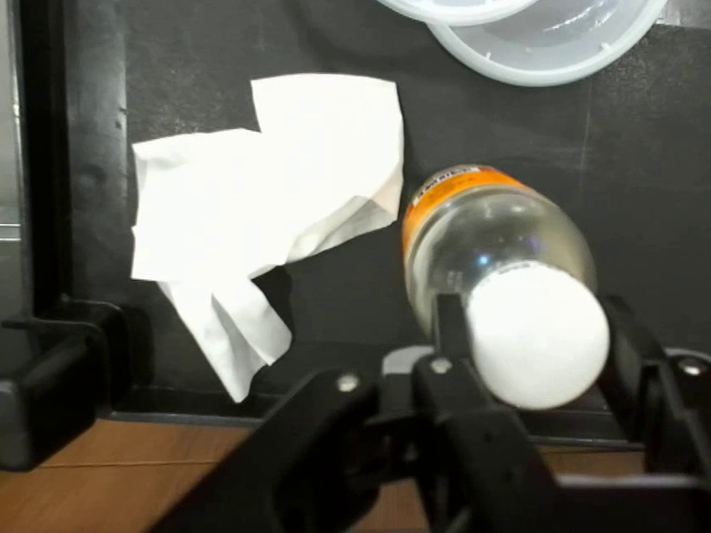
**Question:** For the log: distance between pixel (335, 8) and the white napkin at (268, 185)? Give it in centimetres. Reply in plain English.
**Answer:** The distance separating pixel (335, 8) and the white napkin at (268, 185) is roughly 8.1 cm.

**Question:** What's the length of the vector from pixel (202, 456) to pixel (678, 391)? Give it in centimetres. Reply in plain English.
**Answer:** The estimated distance from pixel (678, 391) to pixel (202, 456) is 32.0 cm.

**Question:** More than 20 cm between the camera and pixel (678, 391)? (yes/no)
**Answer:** no

